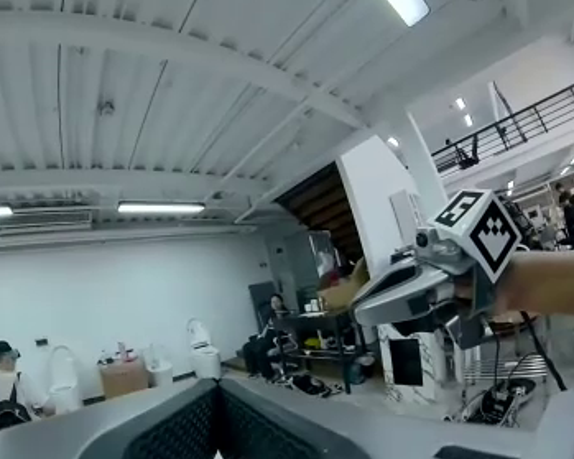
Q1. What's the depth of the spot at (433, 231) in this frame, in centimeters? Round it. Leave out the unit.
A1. 30

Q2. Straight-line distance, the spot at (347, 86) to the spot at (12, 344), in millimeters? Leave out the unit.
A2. 5486

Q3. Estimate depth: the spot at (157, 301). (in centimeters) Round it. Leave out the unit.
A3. 378

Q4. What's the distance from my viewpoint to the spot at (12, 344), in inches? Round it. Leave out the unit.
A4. 76

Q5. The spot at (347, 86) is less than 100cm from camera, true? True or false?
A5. False.

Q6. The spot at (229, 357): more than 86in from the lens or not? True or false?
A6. True.

